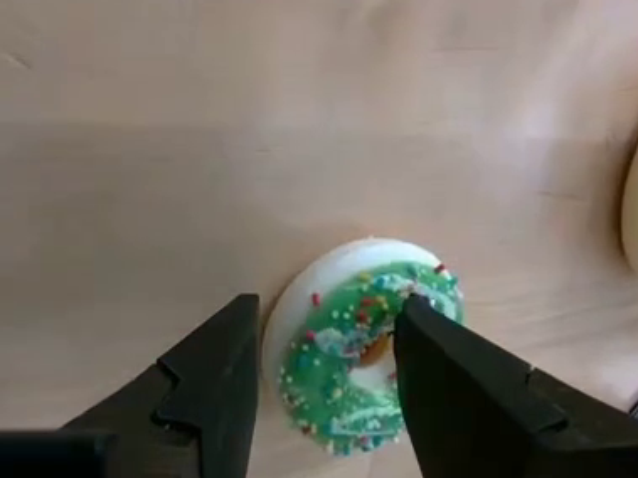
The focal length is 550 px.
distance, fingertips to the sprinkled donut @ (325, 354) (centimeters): 0.8
